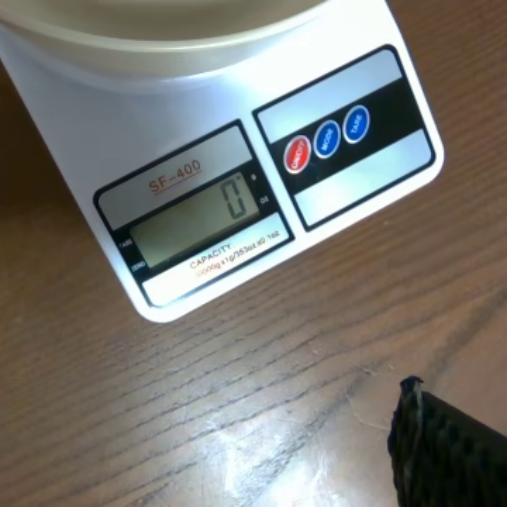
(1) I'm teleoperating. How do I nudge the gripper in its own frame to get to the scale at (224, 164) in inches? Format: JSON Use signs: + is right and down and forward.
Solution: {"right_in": 0.6, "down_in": -0.9, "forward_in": 4.5}
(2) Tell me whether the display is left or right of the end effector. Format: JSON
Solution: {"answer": "right"}
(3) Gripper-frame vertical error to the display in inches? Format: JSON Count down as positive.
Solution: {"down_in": -0.2}
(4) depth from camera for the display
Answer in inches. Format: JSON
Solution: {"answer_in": 7.5}
